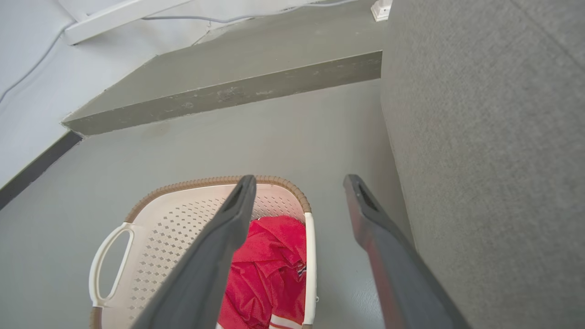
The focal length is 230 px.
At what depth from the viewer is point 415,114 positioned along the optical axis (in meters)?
0.21

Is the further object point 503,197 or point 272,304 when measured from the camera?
point 272,304

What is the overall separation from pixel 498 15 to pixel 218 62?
2.068 ft

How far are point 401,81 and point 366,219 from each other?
0.21 metres

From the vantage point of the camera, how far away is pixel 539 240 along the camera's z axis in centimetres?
9.2

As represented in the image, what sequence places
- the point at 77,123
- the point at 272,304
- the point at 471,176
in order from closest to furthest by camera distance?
the point at 471,176, the point at 272,304, the point at 77,123

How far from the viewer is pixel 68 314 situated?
41.5 centimetres

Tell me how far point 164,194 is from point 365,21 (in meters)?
0.60

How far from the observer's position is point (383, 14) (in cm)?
53.6

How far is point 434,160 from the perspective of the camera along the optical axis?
175 millimetres

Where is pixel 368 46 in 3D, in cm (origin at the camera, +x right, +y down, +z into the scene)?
(17.2, -26.5, 50.0)

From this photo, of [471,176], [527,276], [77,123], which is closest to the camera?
[527,276]

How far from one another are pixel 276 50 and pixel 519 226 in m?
0.60

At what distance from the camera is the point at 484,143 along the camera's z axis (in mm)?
123

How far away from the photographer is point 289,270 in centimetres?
31.3

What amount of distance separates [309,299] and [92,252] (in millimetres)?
545

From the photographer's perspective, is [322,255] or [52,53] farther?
[52,53]

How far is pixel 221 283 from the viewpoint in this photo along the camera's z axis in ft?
0.23

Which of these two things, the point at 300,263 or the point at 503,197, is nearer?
the point at 503,197

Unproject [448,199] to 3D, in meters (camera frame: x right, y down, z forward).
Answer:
(0.111, 0.026, 0.157)

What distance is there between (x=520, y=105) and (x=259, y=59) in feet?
1.87

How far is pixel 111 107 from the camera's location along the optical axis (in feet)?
2.11

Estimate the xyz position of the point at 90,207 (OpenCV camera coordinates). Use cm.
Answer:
(-52.2, 11.3, 56.0)
